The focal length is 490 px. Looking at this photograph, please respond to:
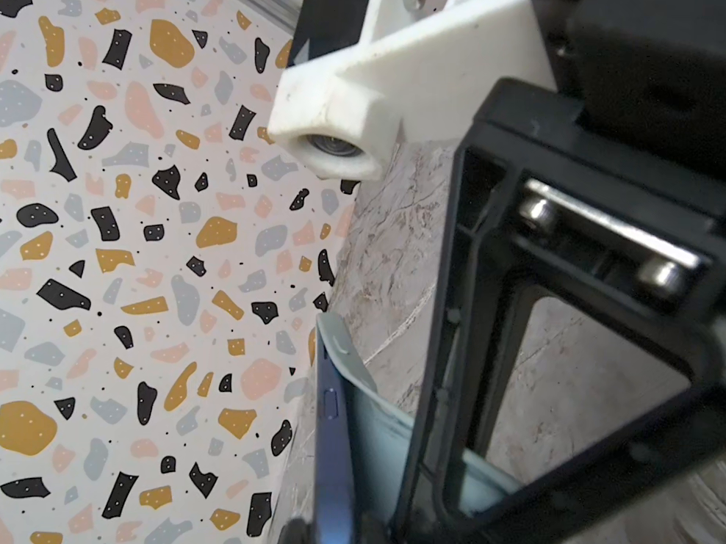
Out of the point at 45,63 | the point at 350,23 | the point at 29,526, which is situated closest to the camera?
the point at 350,23

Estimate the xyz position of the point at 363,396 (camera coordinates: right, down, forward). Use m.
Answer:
(0.000, 0.030, 0.125)

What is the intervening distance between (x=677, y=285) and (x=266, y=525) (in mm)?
738

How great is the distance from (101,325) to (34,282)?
0.09m

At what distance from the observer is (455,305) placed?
9.7cm

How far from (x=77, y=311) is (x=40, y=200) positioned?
134 mm

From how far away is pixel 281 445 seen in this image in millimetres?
724

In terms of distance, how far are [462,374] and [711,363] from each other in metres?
0.04

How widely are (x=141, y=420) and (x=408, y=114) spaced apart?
61.1cm

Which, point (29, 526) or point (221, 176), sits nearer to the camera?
point (29, 526)

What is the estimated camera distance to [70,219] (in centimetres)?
59.4

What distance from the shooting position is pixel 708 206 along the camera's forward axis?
0.233 feet

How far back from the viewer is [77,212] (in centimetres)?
59.8

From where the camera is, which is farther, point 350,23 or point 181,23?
point 181,23

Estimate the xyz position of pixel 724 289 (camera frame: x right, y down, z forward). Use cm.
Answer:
(4.8, 0.2, 7.0)

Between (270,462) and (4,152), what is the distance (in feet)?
1.68

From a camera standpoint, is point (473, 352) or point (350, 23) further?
point (350, 23)

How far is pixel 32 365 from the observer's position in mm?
563

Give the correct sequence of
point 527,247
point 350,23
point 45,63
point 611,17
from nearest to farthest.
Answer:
point 611,17
point 527,247
point 350,23
point 45,63

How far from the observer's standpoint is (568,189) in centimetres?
8.2

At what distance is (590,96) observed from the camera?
76 millimetres

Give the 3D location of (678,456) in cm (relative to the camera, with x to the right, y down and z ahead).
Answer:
(4.5, 2.5, 7.5)

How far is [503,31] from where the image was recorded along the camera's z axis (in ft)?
0.35
